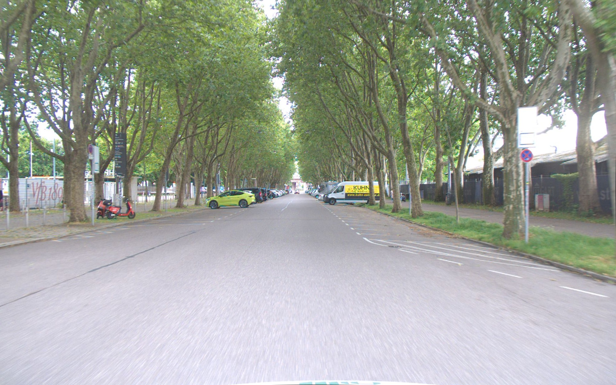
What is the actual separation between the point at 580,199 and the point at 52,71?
140 ft

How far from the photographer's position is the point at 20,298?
7.69 metres

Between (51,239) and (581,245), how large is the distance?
57.7ft

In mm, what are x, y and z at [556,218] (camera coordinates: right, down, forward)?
(12174, 1376, 25903)

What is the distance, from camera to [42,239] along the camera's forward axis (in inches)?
750

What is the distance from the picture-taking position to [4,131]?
33.9m

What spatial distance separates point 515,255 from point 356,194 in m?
43.7

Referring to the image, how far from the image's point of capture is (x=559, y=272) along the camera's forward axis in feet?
36.2

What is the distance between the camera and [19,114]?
3453 cm

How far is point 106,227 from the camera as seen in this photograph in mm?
24721

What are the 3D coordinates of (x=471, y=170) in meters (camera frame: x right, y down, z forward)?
(18.19, -2.05, 59.40)

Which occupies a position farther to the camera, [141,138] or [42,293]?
[141,138]

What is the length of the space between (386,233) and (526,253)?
22.9 feet

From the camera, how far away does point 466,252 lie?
14.7 metres

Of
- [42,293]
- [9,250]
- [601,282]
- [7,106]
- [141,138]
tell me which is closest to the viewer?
[42,293]

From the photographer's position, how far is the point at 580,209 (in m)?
26.1

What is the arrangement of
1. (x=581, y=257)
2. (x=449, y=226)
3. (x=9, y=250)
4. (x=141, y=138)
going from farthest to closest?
(x=141, y=138) > (x=449, y=226) > (x=9, y=250) > (x=581, y=257)

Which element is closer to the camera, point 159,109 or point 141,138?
point 141,138

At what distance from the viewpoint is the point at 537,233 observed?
1746 centimetres

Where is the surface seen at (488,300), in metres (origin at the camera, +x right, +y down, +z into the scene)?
(2.60, 1.57, 7.65)

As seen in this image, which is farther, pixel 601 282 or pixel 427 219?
pixel 427 219

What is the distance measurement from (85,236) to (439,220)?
17848 millimetres

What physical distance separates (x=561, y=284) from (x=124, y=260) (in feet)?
30.6
